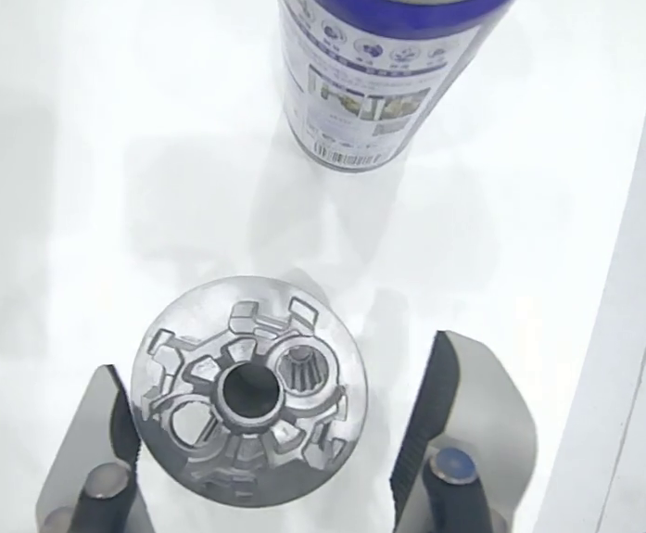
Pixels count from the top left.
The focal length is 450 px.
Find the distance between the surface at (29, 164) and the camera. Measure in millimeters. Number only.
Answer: 159
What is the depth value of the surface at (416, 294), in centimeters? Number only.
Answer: 16.1
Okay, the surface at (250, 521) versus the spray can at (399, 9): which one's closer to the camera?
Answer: spray can at (399, 9)
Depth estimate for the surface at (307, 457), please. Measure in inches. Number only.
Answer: 4.1
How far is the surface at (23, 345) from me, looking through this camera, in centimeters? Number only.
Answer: 15.8
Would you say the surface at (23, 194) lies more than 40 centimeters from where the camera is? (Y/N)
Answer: N
